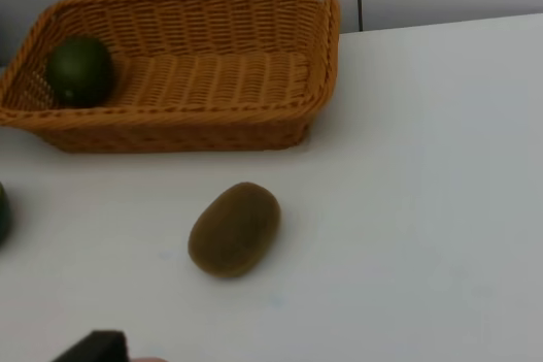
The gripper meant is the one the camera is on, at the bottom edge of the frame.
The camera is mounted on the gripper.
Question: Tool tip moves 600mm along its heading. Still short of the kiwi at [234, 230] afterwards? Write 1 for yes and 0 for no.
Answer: 0

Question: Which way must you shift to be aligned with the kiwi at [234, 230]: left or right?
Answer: left

